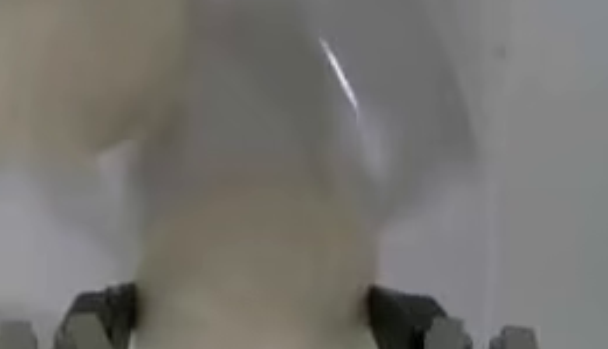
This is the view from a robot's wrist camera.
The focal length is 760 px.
* **distance camera to pixel (483, 124):** 29.0cm.
* **pixel (448, 103) → pixel (292, 87) length:** 5.8cm.
* **Euclidean pixel (129, 140)–pixel (483, 124):** 13.1cm.
* **measured depth of pixel (446, 91):** 27.8cm.
* **distance from camera to pixel (292, 87):** 26.2cm.
